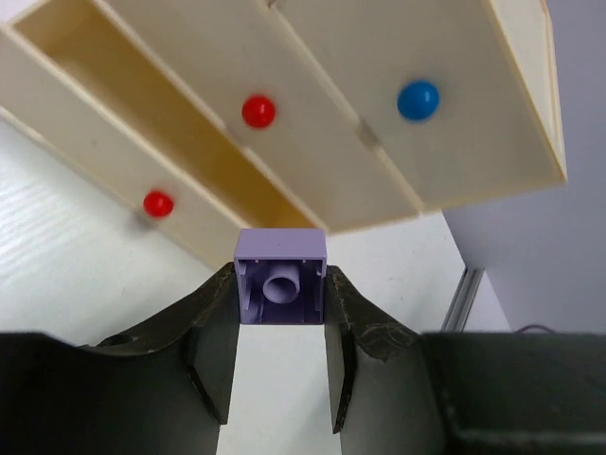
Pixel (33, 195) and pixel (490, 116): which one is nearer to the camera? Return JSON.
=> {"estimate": "pixel (490, 116)"}
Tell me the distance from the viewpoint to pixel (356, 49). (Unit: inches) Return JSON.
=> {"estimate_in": 6.9}
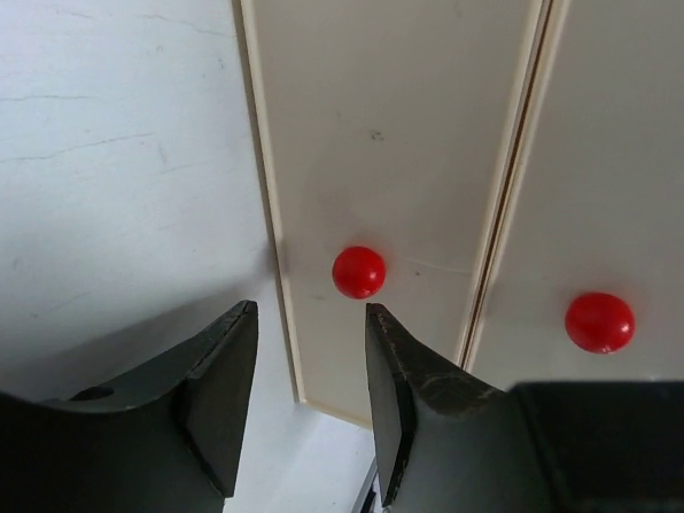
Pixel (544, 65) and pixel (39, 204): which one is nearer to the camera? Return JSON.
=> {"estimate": "pixel (39, 204)"}
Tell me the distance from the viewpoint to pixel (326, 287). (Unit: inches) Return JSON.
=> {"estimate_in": 7.1}
